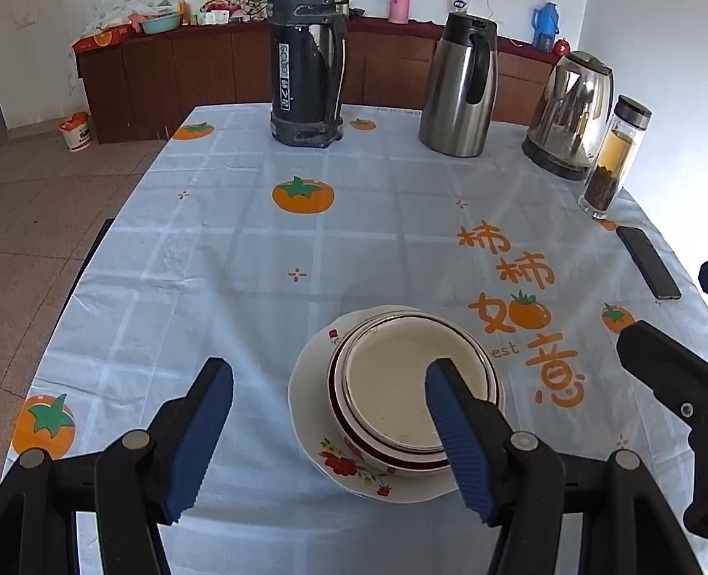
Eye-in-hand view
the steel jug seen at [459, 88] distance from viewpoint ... 55.9 cm
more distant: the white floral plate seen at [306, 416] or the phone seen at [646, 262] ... The phone
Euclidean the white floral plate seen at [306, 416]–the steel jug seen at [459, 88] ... 55.9 cm
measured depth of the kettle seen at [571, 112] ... 58.6 cm
